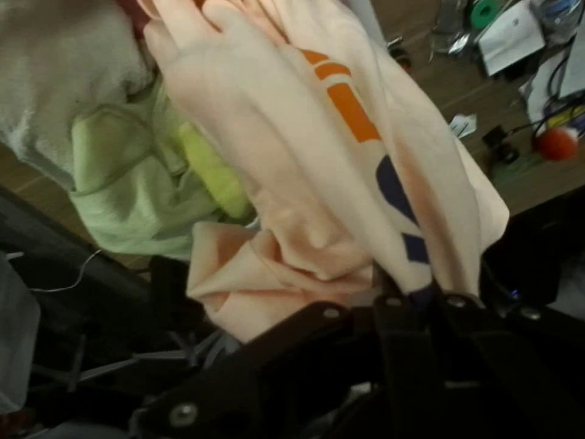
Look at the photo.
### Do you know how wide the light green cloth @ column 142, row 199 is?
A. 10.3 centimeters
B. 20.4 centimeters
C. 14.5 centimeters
A.

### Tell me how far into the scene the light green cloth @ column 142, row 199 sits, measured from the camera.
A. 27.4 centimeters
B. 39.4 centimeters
B.

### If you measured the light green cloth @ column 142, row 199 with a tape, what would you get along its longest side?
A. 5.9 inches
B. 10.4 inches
A.

